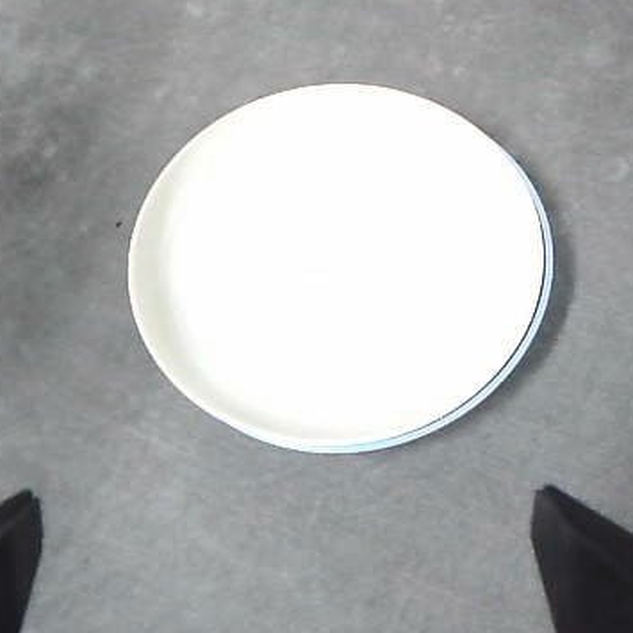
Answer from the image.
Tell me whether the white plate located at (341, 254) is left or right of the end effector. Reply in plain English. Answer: The white plate? right.
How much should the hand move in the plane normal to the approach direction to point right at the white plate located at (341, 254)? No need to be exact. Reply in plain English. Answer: The gripper should go 0.03 m to the right and 0.05 m down.
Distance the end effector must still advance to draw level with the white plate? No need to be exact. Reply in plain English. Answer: About 0.30 m along the axis.
